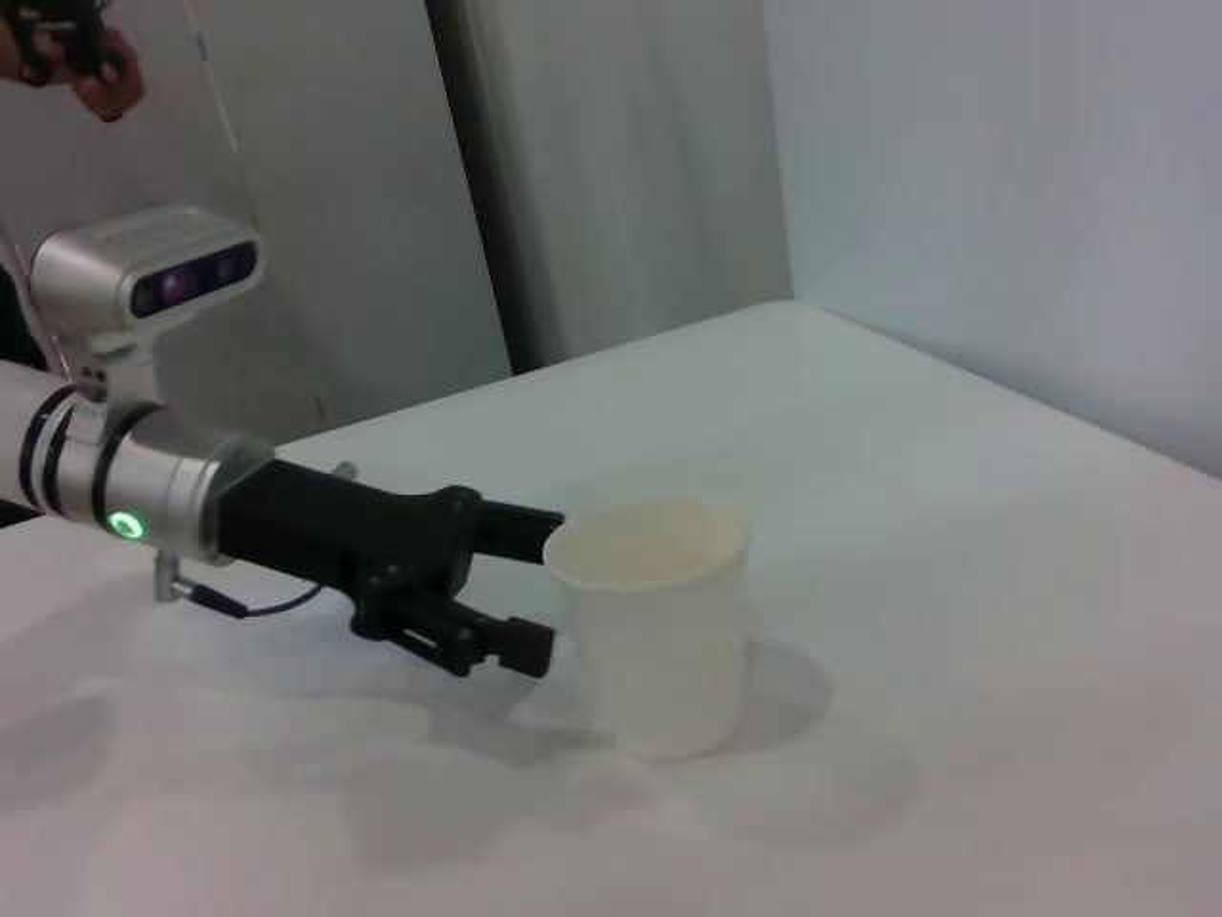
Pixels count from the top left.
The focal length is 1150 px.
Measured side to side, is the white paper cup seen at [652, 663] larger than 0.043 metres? yes
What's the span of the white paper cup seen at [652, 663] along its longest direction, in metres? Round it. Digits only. 0.10
